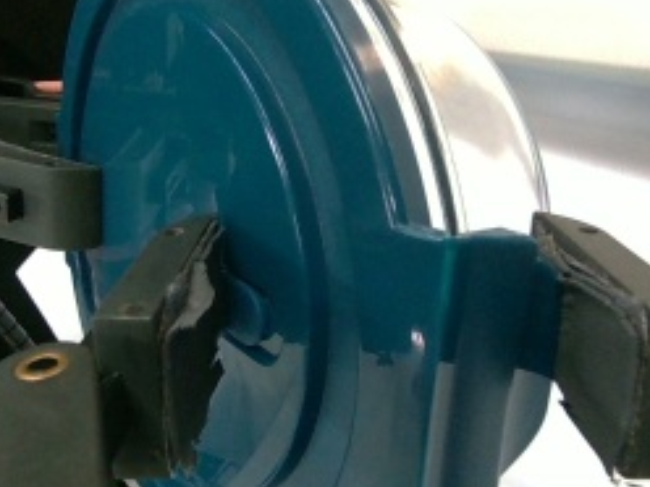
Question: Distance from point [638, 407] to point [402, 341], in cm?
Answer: In the real scene, point [402, 341] and point [638, 407] are separated by 2.9 centimeters, point to point.

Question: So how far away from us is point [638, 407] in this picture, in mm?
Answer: Point [638, 407] is at a depth of 68 millimeters.

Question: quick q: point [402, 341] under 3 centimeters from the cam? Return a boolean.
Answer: false

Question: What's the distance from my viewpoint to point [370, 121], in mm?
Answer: Point [370, 121] appears at a camera distance of 72 millimeters.

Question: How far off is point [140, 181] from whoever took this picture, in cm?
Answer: Seen from the camera, point [140, 181] lies at a depth of 13.6 centimeters.

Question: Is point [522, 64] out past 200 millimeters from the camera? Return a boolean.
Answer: true

